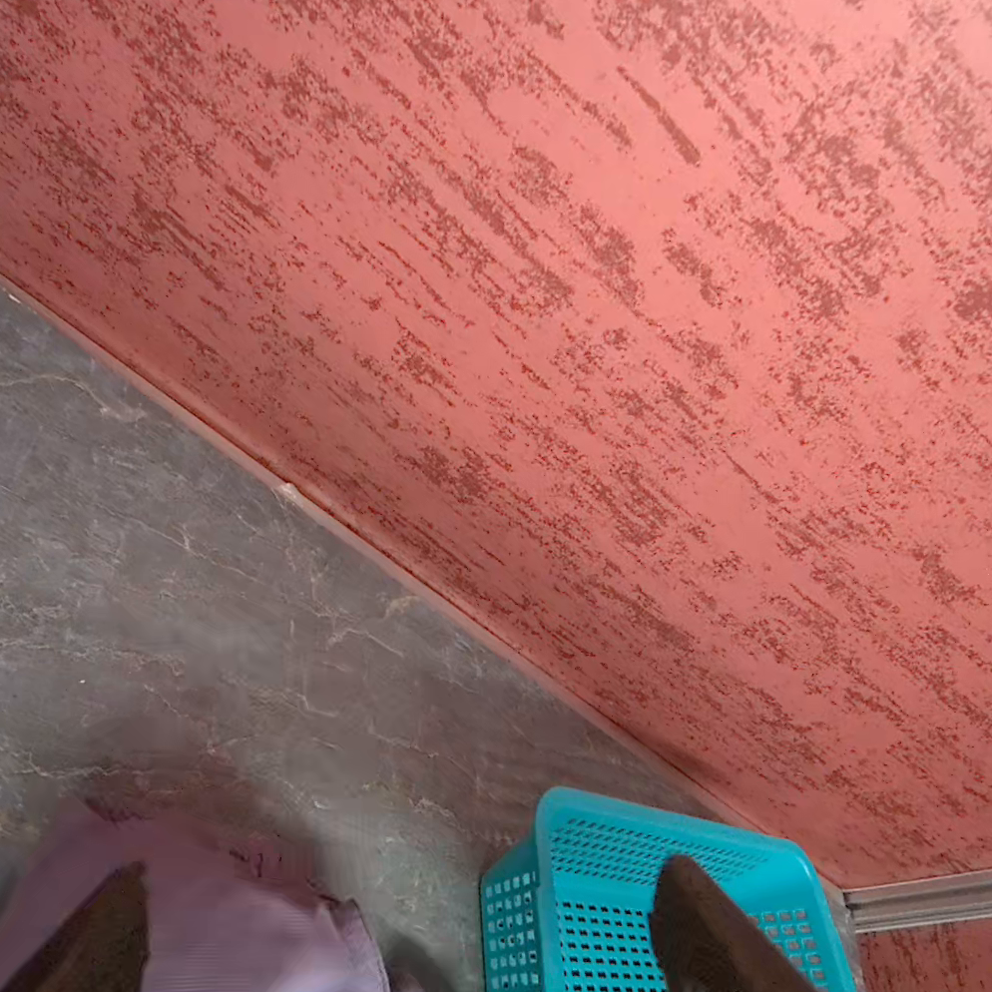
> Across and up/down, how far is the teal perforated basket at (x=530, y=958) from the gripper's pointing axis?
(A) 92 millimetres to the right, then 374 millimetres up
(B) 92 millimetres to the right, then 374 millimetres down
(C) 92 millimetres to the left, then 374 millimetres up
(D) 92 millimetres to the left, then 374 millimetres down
B
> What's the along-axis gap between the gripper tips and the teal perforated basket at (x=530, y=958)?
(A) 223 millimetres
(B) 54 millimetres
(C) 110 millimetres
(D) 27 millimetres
A
